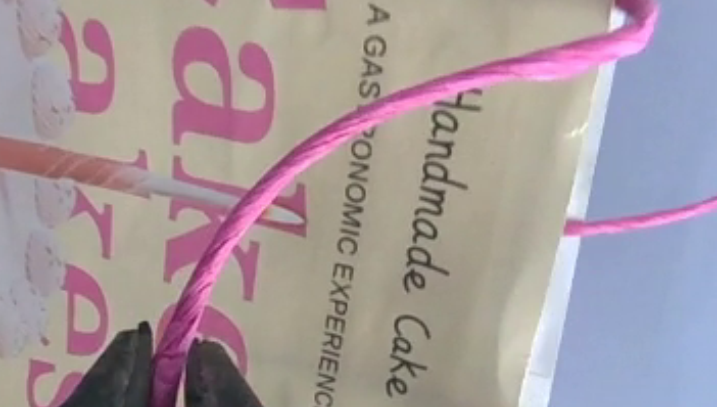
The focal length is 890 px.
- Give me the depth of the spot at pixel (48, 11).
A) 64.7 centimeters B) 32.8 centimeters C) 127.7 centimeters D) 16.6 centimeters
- D
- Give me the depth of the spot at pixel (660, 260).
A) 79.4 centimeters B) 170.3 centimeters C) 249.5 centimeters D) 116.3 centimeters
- A
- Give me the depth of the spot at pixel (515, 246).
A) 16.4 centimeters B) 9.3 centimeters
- A
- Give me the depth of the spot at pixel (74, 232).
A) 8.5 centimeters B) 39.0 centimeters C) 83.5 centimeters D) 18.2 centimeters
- D
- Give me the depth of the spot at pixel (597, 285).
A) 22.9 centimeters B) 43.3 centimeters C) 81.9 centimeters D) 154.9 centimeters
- C
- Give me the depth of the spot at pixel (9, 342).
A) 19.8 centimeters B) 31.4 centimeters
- A
